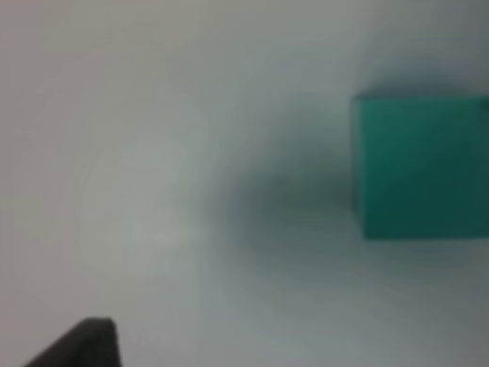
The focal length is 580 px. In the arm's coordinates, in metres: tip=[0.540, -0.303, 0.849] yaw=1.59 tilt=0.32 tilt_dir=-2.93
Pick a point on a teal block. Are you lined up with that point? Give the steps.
Teal block: at (430, 154)
Where the gripper would land: (302, 261)
Error right in the picture ≈ 0.035 m
Error up in the picture ≈ 0.038 m
Picture right, in the arm's axes = (cos(yaw), sin(yaw)) = (cos(1.59), sin(1.59)) = (-0.019, 1.000)
Picture up, in the arm's axes = (-sin(yaw), cos(yaw)) = (-1.000, -0.019)
Move = error right × picture right + error up × picture up = 0.035 × (-0.019, 1.000) + 0.038 × (-1.000, -0.019) = (-0.039, 0.034) m
New position = tip + move = (0.540, -0.303) + (-0.039, 0.034) = (0.501, -0.269) m
Distance to move = √((-0.039)² + 0.034²) = 0.052 m
Lined up (within 0.02 m)? 0.052 ≥ 0.02, so no
